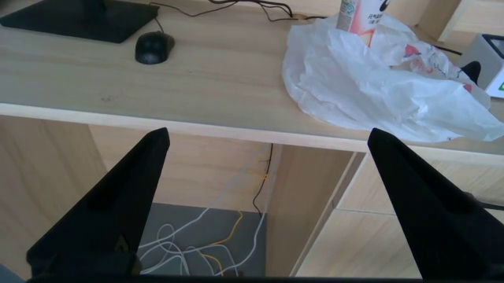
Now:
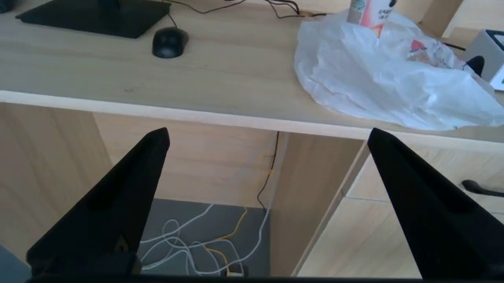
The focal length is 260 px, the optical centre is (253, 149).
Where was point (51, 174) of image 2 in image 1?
[40, 180]
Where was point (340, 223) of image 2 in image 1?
[332, 234]
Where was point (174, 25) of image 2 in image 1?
[160, 29]
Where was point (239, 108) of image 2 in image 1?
[221, 118]
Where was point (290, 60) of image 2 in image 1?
[279, 66]
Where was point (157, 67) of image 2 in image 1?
[139, 75]
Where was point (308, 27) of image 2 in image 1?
[297, 32]
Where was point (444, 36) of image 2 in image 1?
[440, 40]
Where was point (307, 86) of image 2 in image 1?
[294, 94]
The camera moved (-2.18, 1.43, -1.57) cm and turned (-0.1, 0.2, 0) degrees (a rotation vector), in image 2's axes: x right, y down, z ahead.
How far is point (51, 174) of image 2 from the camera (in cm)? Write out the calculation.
Same point in image 1: (40, 180)
Lens distortion: small
With the camera's turn undone = (40, 180) rotated by (0.1, -0.2, 0) degrees = (39, 180)
Disparity in x = 39 - 51 = -12 px
Pixels from centre = 39 - 253 = -214 px
Depth = (focal length × move right - pixels from centre × move ahead) / disparity = (260 × (-2.18) - (-214) × (-1.57)) / (-12) = (-566.8 - 335.98) / (-12) = -902.78 / (-12) = 75.2 cm
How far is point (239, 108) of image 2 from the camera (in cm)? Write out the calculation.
Same point in image 1: (221, 118)
Lens distortion: small
With the camera's turn undone = (221, 118) rotated by (0.1, -0.2, 0) degrees = (220, 118)
Disparity in x = 220 - 239 = -19 px
Pixels from centre = 220 - 253 = -33 px
Depth = (focal length × move right - pixels from centre × move ahead) / disparity = (260 × (-2.18) - (-33) × (-1.57)) / (-19) = (-566.8 - 51.81) / (-19) = -618.61 / (-19) = 32.6 cm
